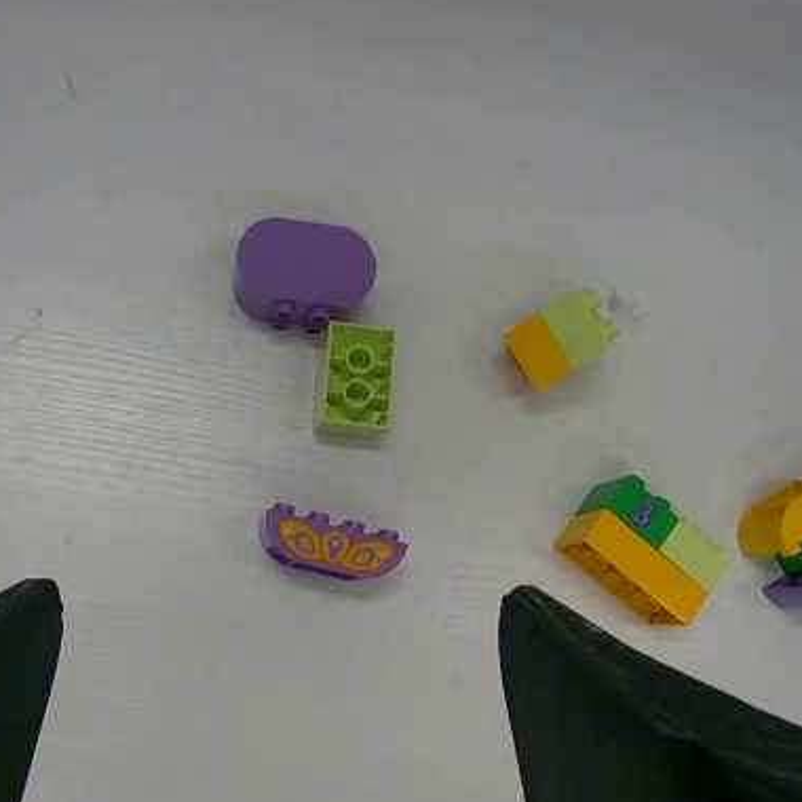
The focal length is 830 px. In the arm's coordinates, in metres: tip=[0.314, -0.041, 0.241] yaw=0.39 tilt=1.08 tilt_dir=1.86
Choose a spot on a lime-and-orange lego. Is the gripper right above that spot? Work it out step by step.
Lime-and-orange lego: at (596, 541)
Where the gripper would land: (200, 636)
Offset right in the picture ~ 0.173 m
Offset up in the picture ~ 0.043 m
Picture right, in the arm's axes = (cos(yaw), sin(yaw)) = (cos(0.39), sin(0.39)) = (0.925, 0.380)
Picture up, in the arm's axes = (-sin(yaw), cos(yaw)) = (-0.380, 0.925)
Move = offset right * picture right + offset up * picture up = 0.173 * (0.925, 0.380) + 0.043 * (-0.380, 0.925) = (0.144, 0.106) m
Goal = tip + move = (0.314, -0.041) + (0.144, 0.106) = (0.458, 0.065) m
Distance to move = sqrt(0.144**2 + 0.106**2) = 0.179 m
Lined up (within 0.02 m)? 0.179 >= 0.02, so no
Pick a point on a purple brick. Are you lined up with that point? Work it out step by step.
Purple brick: at (304, 273)
Where the gripper would land: (200, 636)
Offset right in the picture ~ 0.039 m
Offset up in the picture ~ 0.158 m
Picture right, in the arm's axes = (cos(yaw), sin(yaw)) = (cos(0.39), sin(0.39)) = (0.925, 0.380)
Picture up, in the arm's axes = (-sin(yaw), cos(yaw)) = (-0.380, 0.925)
Move = offset right * picture right + offset up * picture up = 0.039 * (0.925, 0.380) + 0.158 * (-0.380, 0.925) = (-0.024, 0.161) m
Goal = tip + move = (0.314, -0.041) + (-0.024, 0.161) = (0.290, 0.120) m
Distance to move = sqrt((-0.024)**2 + 0.161**2) = 0.163 m
Lined up (within 0.02 m)? 0.163 >= 0.02, so no
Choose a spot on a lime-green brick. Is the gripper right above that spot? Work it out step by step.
Lime-green brick: at (577, 323)
Where the gripper would land: (200, 636)
Offset right in the picture ~ 0.161 m
Offset up in the picture ~ 0.139 m
Picture right, in the arm's axes = (cos(yaw), sin(yaw)) = (cos(0.39), sin(0.39)) = (0.925, 0.380)
Picture up, in the arm's axes = (-sin(yaw), cos(yaw)) = (-0.380, 0.925)
Move = offset right * picture right + offset up * picture up = 0.161 * (0.925, 0.380) + 0.139 * (-0.380, 0.925) = (0.096, 0.190) m
Goal = tip + move = (0.314, -0.041) + (0.096, 0.190) = (0.410, 0.149) m
Distance to move = sqrt(0.096**2 + 0.190**2) = 0.213 m
Lined up (within 0.02 m)? 0.213 >= 0.02, so no
